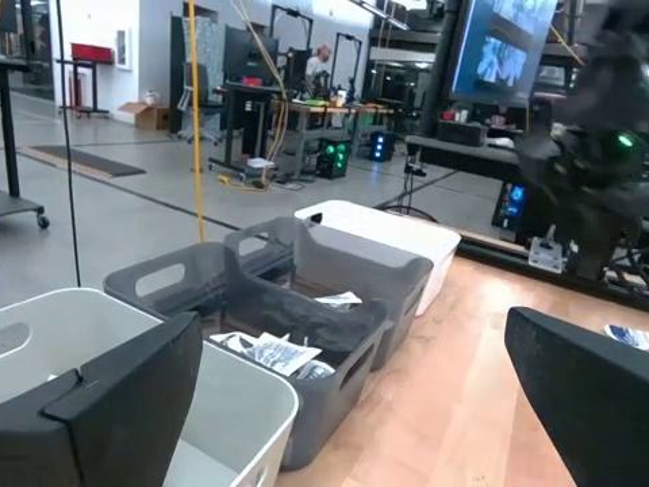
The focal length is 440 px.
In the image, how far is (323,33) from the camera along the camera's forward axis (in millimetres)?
4222

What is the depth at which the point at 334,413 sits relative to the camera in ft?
0.96

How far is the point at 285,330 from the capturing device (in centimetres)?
40.1

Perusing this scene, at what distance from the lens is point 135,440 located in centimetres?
7.4

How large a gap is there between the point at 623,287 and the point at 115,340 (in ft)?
2.29

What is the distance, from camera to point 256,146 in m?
3.62

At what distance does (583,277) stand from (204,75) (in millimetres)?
3694

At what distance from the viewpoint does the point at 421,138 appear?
1.12m

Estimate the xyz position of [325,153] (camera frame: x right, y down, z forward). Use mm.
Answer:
(0, -785, 3845)

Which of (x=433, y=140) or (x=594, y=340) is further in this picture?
(x=433, y=140)

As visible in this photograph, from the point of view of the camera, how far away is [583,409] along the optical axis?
81 millimetres

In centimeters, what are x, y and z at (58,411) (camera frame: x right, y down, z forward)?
(-3.7, 2.4, 5.9)

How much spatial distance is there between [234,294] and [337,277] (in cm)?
14.5

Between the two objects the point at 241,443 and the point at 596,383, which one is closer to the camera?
the point at 596,383

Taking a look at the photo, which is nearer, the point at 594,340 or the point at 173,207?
the point at 594,340

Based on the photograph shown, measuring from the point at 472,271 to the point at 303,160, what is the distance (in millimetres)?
3178

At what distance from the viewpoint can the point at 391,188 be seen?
151.70 inches

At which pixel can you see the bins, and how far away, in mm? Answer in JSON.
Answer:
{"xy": [321, 287], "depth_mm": 538}
